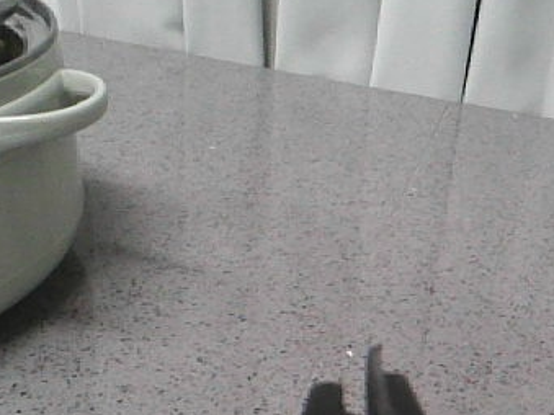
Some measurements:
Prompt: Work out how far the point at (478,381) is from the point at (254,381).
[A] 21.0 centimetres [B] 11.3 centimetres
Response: B

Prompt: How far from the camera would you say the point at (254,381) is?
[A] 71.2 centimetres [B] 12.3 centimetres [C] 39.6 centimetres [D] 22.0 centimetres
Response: C

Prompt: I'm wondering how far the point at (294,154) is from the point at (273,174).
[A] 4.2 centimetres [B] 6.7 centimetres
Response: A

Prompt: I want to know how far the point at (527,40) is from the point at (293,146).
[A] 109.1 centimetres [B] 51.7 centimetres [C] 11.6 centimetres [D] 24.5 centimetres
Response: D

